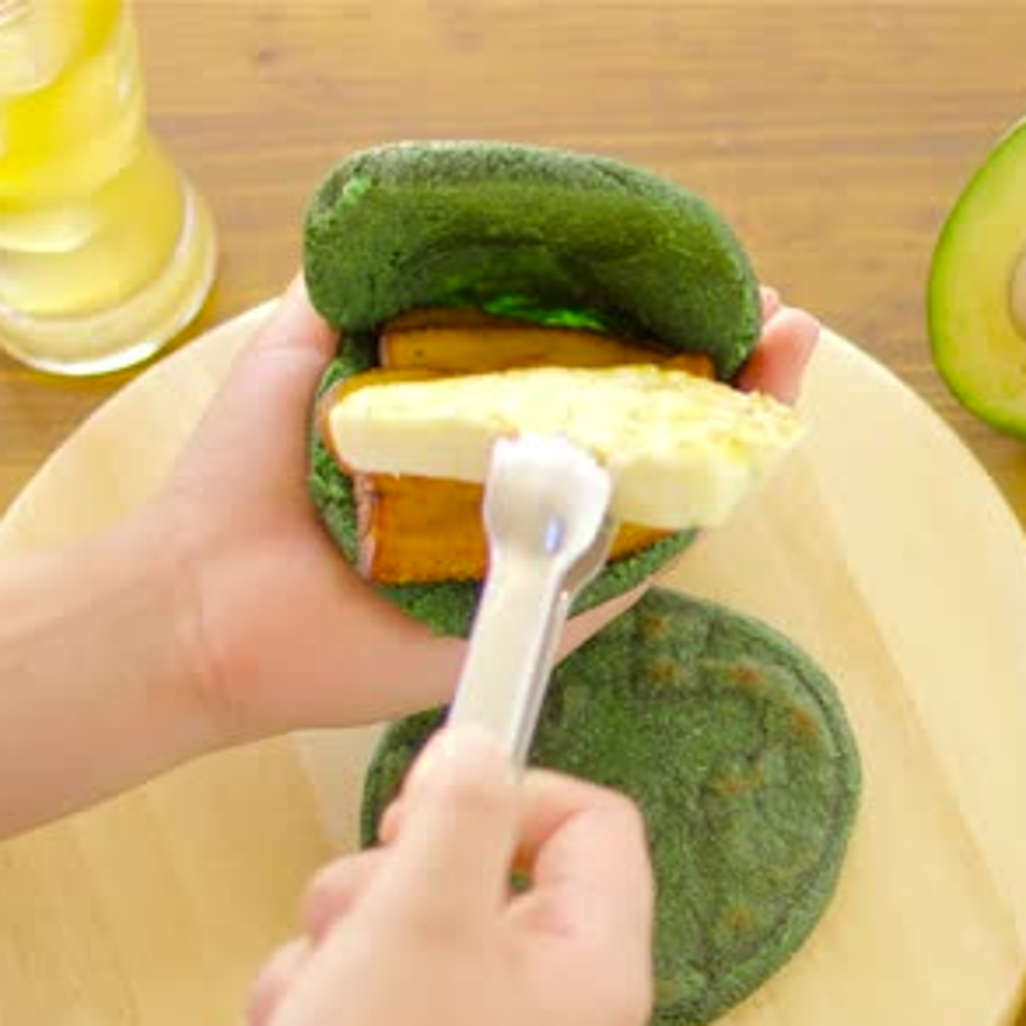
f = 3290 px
Guess how far the surface at (344, 625) is from the lens. Report lengths in millimeters.
About 605 millimetres.
Given 300 millimetres, is the bottom half of green arepa near (698, 786) nearer the camera than that? Return a boolean.
False
Which is the closer of the two, the surface at (604, 117) or the surface at (593, 936)?
The surface at (593, 936) is closer.
Say the depth of the surface at (842, 681). Report lengths in millimeters.
It's 651 millimetres away.
What's the spatial distance between the surface at (593, 936) and the bottom half of green arepa near (698, 786), in millimeters?
Best guess: 135 millimetres.
